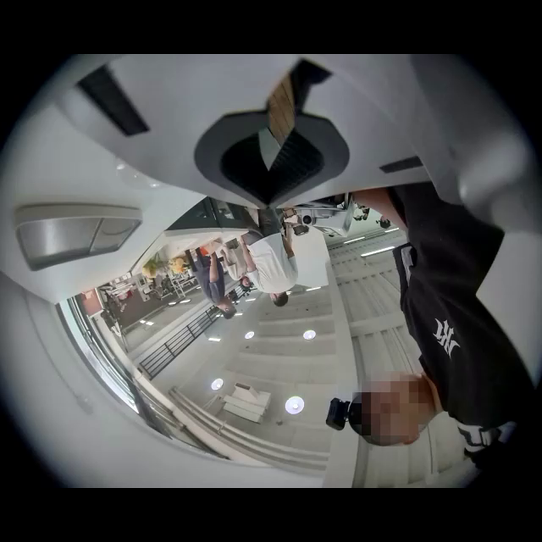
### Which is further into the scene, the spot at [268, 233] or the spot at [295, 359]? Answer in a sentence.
Between the spot at [268, 233] and the spot at [295, 359], the object deeper in the scene is the spot at [295, 359].

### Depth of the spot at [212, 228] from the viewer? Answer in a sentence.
From the lens, the spot at [212, 228] is about 72 centimeters away.

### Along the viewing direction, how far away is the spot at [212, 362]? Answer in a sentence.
The estimated depth of the spot at [212, 362] from the camera is 475 centimeters.

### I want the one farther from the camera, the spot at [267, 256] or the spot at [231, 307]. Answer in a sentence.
Of the spot at [267, 256] and the spot at [231, 307], the one sitting further away is the spot at [231, 307].

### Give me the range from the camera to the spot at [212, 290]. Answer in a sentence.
Measured from the camera, the spot at [212, 290] is 136 centimeters away.

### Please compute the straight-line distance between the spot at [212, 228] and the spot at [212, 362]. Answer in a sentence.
The real-world distance between the spot at [212, 228] and the spot at [212, 362] is approximately 625 centimeters.

